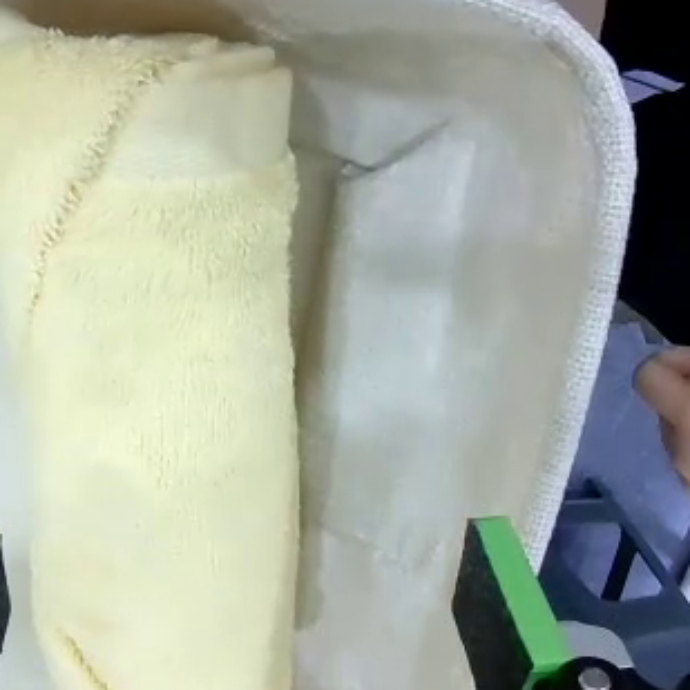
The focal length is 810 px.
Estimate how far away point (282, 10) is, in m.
0.16
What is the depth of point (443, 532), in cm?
20.7
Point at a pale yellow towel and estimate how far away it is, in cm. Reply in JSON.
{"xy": [157, 371], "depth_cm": 18.3}
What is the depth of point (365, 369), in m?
0.24
